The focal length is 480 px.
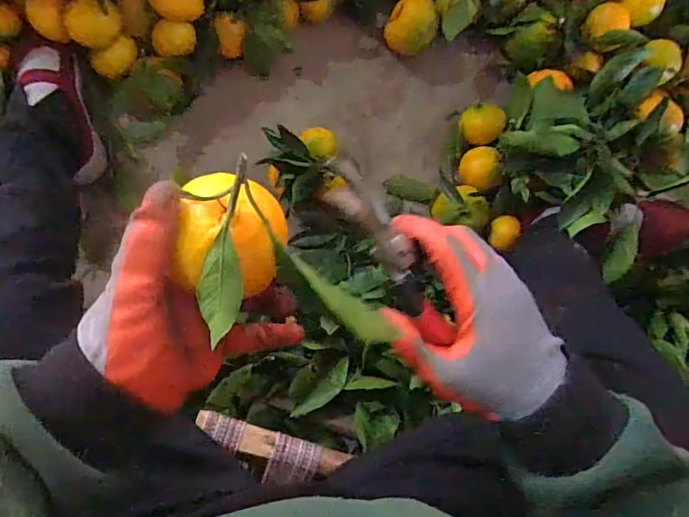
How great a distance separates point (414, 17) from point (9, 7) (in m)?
0.530

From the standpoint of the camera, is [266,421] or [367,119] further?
[367,119]

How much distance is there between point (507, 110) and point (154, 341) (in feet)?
2.061

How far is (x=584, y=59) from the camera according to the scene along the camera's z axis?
2.408 ft

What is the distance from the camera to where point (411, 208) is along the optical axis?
2.415 ft

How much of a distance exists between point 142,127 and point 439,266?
1.782ft

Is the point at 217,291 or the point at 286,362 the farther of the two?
the point at 286,362

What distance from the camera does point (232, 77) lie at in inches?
26.83

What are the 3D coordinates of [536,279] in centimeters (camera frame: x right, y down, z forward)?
(25.3, 2.7, 64.3)

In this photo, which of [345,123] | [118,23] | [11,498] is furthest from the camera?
[345,123]

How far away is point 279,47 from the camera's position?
0.690m

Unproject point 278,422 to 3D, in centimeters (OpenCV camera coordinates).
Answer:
(-8.9, 21.8, 63.3)

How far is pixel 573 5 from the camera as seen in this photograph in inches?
28.93

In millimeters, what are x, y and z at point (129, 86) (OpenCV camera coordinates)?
(-293, -235, 645)

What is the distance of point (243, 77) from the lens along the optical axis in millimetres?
684

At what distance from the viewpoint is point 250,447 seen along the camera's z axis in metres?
0.465

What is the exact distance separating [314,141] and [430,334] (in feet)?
1.485

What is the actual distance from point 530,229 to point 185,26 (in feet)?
1.775

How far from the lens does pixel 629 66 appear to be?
694 millimetres

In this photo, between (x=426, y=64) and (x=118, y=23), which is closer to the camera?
(x=118, y=23)

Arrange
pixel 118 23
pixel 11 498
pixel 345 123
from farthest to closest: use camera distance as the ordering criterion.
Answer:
pixel 345 123 > pixel 118 23 > pixel 11 498

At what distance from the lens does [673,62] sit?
0.693 meters

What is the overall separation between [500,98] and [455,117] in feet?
0.226
